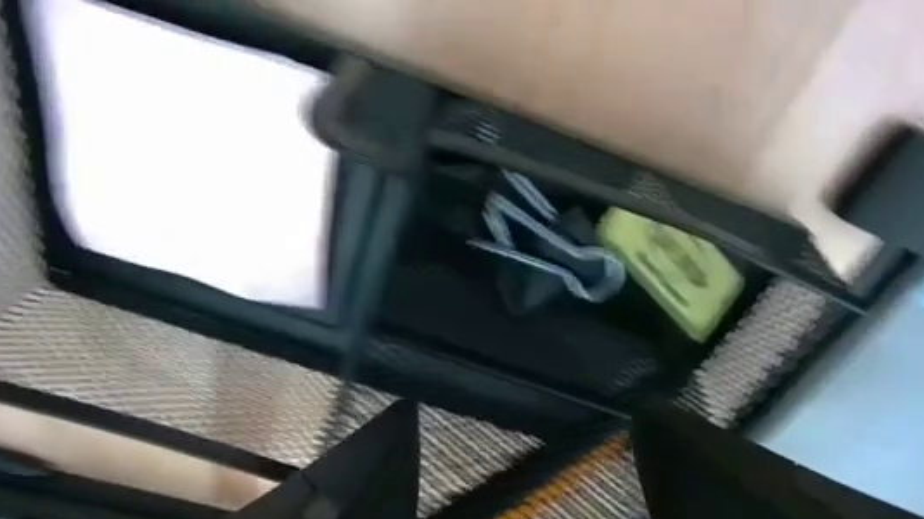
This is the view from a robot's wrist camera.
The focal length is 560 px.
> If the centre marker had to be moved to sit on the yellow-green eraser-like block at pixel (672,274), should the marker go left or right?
right
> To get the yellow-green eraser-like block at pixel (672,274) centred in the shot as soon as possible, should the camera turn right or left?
right
